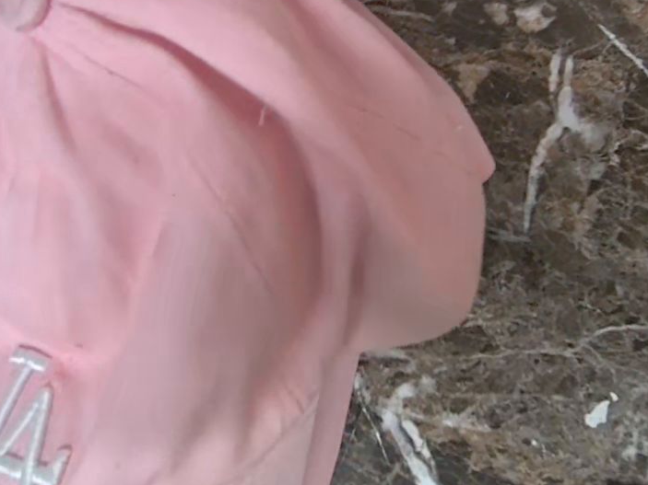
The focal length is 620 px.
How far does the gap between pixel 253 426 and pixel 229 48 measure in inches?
3.70

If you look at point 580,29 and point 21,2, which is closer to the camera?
point 21,2

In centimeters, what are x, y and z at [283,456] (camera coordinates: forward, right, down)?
(18.8, -1.2, 5.7)

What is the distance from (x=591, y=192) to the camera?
0.816 feet

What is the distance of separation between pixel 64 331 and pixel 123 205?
1.37 inches

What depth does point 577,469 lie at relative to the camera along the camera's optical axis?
0.797 ft

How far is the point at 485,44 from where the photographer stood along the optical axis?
253 millimetres

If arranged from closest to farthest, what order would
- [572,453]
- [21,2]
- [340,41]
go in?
[21,2], [340,41], [572,453]

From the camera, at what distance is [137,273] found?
0.535 feet

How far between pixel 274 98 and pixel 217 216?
30mm

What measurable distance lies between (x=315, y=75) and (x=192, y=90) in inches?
1.23

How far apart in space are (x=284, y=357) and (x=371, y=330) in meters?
0.029

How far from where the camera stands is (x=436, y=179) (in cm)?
17.7

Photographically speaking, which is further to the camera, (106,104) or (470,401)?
(470,401)

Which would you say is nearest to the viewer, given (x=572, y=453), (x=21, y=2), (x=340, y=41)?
(x=21, y=2)

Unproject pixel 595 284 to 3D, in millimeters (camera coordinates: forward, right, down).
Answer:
(247, 105, 14)

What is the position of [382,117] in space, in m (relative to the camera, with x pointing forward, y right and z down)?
(0.168, 0.016, -0.033)

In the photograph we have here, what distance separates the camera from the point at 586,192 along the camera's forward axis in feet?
0.816

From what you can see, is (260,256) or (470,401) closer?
(260,256)

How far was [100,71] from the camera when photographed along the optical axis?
0.149 meters

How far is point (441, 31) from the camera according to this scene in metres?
0.253

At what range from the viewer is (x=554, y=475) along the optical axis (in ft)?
0.797

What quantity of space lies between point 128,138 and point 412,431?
0.152m
